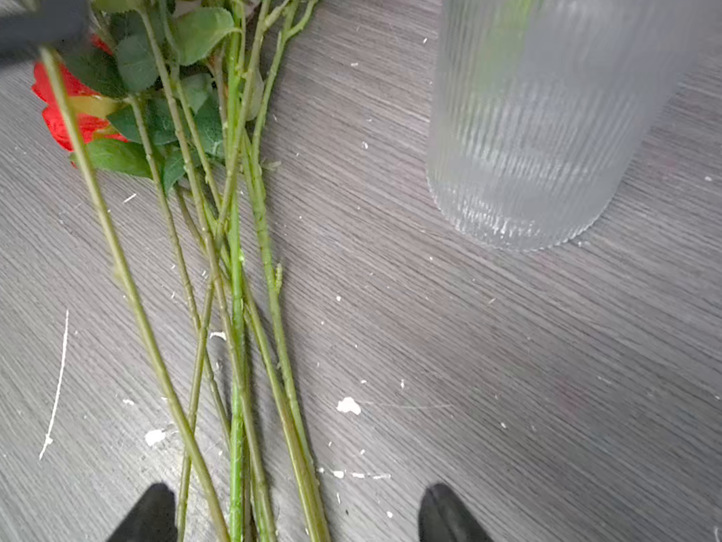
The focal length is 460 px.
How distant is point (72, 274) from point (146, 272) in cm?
5.4

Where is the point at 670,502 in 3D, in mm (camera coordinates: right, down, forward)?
(117, 82, 199)

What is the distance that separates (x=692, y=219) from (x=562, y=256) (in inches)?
2.17

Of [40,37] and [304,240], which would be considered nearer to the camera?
[40,37]

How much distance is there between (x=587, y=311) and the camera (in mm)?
221

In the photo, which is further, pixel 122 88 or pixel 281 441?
pixel 122 88

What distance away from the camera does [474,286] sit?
23.1 centimetres

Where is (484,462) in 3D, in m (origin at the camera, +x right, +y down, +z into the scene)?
(0.051, 0.077, 0.211)

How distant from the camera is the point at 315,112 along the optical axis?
0.890 feet

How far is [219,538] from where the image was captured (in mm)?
197

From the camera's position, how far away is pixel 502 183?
0.606 ft

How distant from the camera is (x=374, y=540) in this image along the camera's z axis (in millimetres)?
209

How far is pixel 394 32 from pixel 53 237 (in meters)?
0.253

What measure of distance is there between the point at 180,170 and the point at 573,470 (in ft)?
0.750

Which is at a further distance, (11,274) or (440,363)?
(11,274)

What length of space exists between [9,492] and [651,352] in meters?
0.331

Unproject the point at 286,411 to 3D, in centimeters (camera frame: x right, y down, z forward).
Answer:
(-3.6, 6.0, 20.9)

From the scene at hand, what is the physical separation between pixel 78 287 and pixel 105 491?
0.114 metres

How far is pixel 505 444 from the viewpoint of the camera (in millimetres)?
212

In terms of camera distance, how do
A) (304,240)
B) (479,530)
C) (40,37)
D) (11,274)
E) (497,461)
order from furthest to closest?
(11,274) > (304,240) > (497,461) > (40,37) > (479,530)

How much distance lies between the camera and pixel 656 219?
0.226 meters

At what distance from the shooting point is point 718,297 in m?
0.215

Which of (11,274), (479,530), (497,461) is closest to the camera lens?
(479,530)
